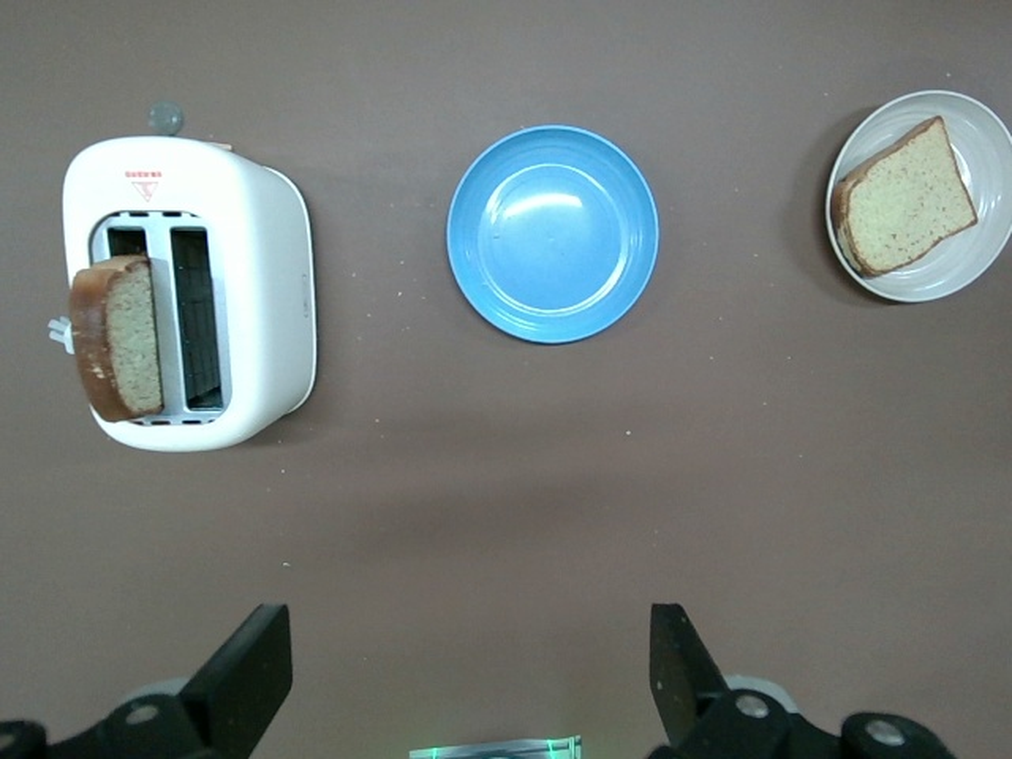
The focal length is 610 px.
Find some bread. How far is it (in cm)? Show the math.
Position in the image: (905, 201)
Edge pixels: (838, 241), (957, 167)
Span in the image = √((957 − 838)² + (241 − 167)²) = 140 px
True span ≈ 12.9 cm
Distance = focal length × true span / span in the image = 610 × 12.9 / 140 = 56.2 cm
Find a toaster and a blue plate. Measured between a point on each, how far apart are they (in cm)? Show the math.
Toaster: at (219, 222), depth ≈ 41.9 cm
Blue plate: at (554, 233), depth ≈ 58.9 cm
Offset in the image plane ≈ 24.5 cm
Depth offset = 58.9 − 41.9 = 17.0 cm
Total distance = √(offset in the image plane² + depth offset²) = √(24.5² + 17.0²) = 29.8 cm
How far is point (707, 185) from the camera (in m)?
0.599
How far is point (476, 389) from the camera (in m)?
0.619
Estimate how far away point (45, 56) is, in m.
0.536
